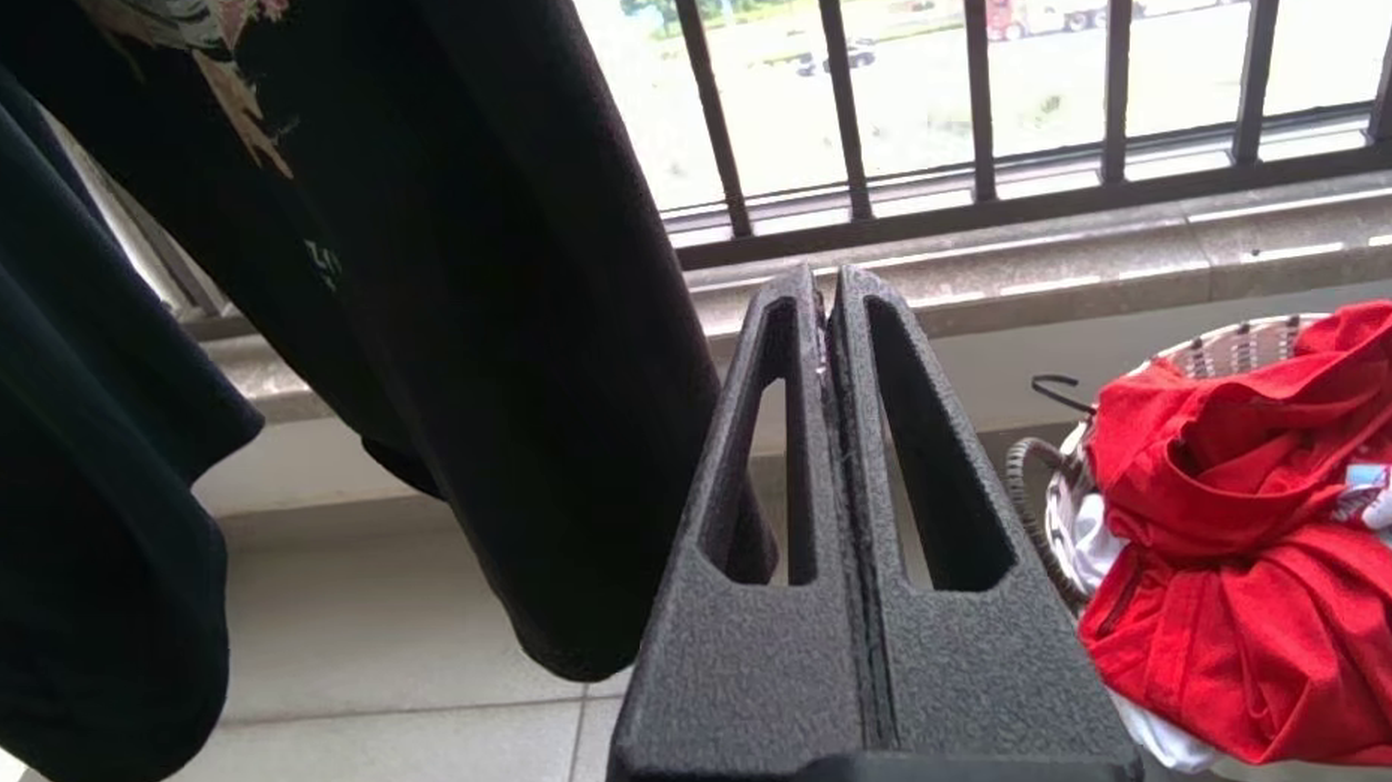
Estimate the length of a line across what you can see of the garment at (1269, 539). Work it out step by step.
Real span ≈ 24.4 cm
Endpoints: (1247, 373), (1298, 758)
Span in the image = √((1298 − 1247)² + (758 − 373)²) = 388 px
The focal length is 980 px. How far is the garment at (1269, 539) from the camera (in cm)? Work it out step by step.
Distance from the camera = focal length × real span ÷ span in the image = 980 × 24.4 ÷ 388 = 61.6 cm
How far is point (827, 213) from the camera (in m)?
1.042
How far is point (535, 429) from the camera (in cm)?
39.5
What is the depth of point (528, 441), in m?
0.397
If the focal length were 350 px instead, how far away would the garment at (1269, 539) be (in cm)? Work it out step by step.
Distance from the camera = focal length × real span ÷ span in the image = 350 × 24.4 ÷ 388 = 22.0 cm
